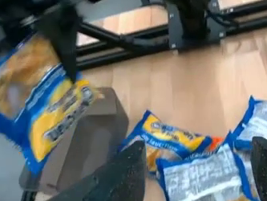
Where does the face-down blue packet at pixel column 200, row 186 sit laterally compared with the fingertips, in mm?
Looks like 32 millimetres to the right.
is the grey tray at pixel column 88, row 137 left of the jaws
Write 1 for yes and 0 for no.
1
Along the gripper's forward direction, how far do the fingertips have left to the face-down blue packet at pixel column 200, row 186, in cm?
20.8 centimetres or so.
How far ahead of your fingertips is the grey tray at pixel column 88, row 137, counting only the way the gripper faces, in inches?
Approx. 13.2 inches.
